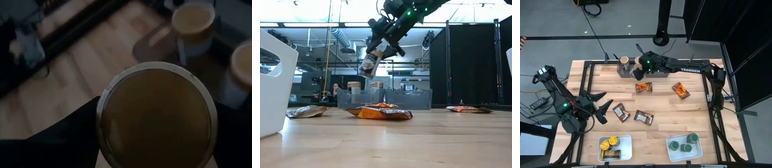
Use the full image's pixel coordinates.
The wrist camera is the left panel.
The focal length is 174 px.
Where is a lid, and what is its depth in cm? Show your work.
Pixel: (155, 115)
Opposite edges: (96, 114), (217, 114)
Apparent size = 217 − 96 = 121 px
Actual size ≈ 5.7 cm
Distance from the camera = focal length × actual size / apparent size = 174 × 5.7 / 121 = 8.2 cm
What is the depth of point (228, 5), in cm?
145.5
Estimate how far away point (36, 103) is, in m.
0.40
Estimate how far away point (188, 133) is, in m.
0.08
